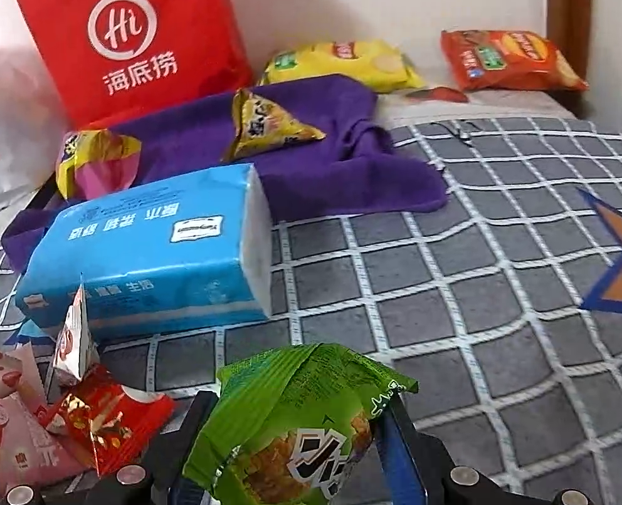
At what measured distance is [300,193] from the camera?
25.5 centimetres

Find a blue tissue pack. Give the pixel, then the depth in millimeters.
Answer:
(153, 253), 182 millimeters

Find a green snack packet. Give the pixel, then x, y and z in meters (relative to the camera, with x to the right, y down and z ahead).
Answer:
(291, 453), at (-0.004, 0.047, 0.081)

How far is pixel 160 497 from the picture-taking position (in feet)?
0.201

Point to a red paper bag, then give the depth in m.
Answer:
(134, 21), 0.335 m

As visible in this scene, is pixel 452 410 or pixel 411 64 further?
pixel 411 64

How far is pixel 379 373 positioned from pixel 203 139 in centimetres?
35.3

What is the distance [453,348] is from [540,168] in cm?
19.7

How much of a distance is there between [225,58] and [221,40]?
0.88 inches

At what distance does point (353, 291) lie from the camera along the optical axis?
0.217 meters

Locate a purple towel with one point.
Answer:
[328, 159]

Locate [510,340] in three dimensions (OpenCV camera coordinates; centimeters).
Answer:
(10.3, 4.2, 17.6)

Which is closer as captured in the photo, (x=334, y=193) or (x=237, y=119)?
(x=334, y=193)

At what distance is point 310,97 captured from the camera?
39.2cm

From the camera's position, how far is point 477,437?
5.65 inches

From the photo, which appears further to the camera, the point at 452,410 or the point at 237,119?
the point at 237,119

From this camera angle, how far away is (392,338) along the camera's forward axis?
0.190m

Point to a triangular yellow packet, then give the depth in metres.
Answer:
(266,124), 0.321 metres

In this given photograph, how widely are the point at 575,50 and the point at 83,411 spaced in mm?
702

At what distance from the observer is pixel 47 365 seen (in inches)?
8.24

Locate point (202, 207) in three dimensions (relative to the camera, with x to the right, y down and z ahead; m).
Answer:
(-0.057, -0.025, 0.198)

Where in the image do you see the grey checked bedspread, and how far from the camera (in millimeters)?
[510, 316], 185 millimeters

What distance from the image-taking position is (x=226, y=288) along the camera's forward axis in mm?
185
